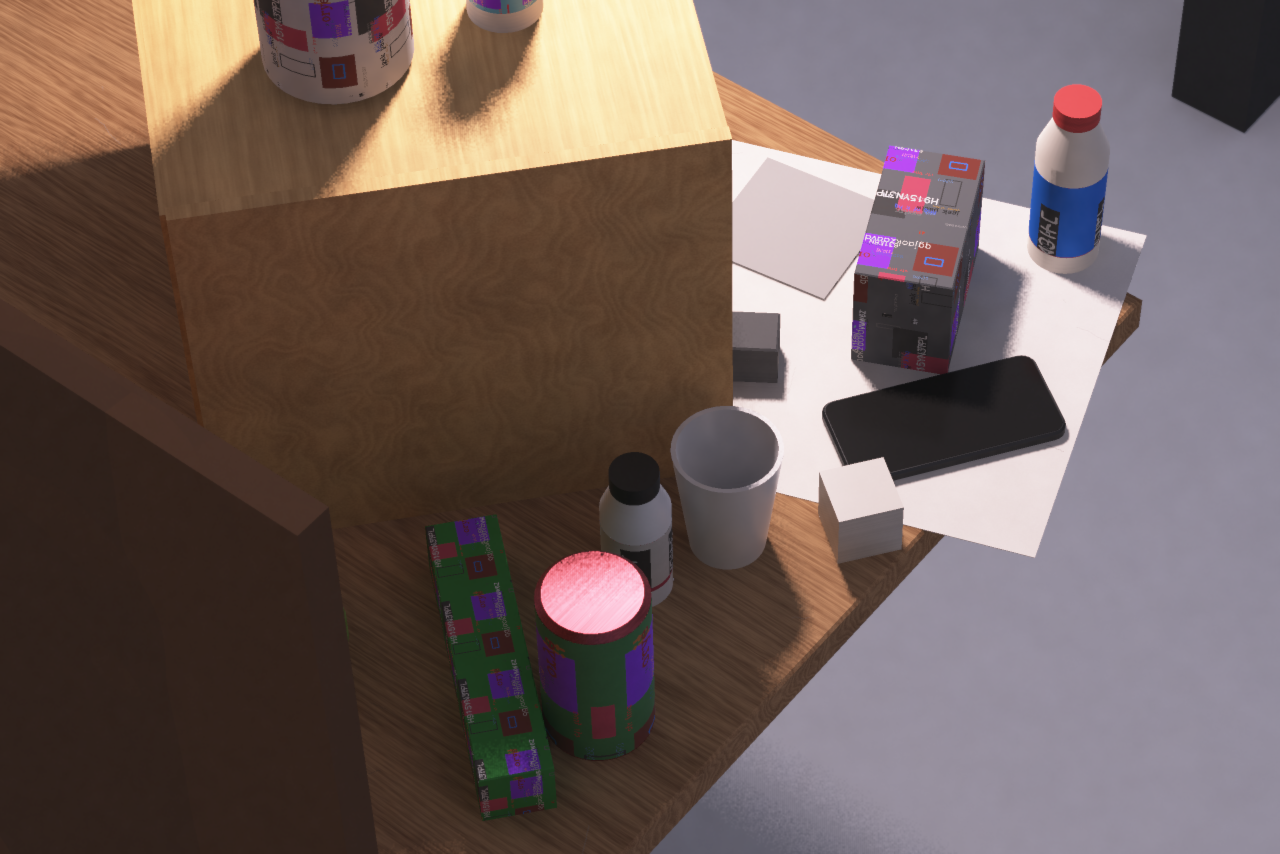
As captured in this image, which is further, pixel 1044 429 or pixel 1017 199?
pixel 1017 199

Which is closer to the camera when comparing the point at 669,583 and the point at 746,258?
the point at 669,583

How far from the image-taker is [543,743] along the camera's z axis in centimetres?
199.3

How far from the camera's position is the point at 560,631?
1946mm

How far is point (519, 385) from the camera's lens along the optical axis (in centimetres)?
207.9

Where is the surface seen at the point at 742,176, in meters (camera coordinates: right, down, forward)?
(0.068, -0.167, 2.336)

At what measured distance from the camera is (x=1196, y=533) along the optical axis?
3.279 metres

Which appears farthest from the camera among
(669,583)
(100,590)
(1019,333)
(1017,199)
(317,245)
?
(1017,199)

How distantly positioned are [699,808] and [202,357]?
1185 millimetres

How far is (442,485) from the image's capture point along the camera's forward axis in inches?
84.12

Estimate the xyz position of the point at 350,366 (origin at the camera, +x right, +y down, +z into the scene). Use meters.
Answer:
(-0.169, -0.035, 2.039)

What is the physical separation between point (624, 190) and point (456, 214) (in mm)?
96

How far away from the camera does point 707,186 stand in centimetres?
197.9

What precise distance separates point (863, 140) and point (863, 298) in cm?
145.8

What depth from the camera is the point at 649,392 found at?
210.5 centimetres

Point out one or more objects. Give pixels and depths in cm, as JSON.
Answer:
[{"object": "bottle", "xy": [1069, 183], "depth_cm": 220.9}, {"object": "box", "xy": [917, 260], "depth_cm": 217.1}]

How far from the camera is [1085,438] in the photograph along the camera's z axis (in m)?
3.356

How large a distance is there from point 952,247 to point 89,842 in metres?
0.658
